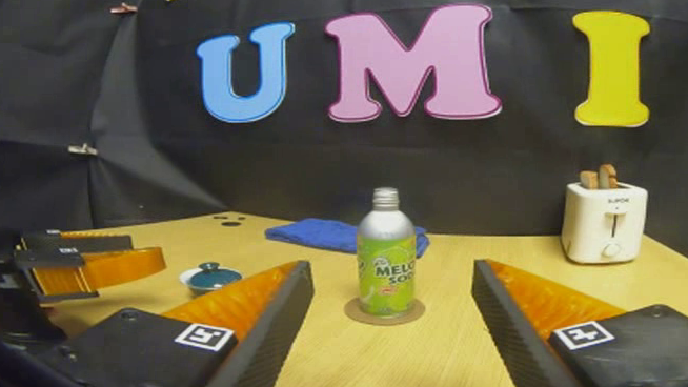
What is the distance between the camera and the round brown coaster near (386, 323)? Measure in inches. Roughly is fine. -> Roughly 14 in.
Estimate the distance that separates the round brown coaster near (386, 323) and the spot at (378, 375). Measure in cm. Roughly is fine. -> That's roughly 11 cm.
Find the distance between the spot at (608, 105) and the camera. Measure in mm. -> I'd say 448 mm.
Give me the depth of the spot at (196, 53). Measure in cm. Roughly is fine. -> It's roughly 75 cm from the lens.
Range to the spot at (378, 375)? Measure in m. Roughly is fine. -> Depth: 0.26 m.
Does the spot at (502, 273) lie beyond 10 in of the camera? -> no
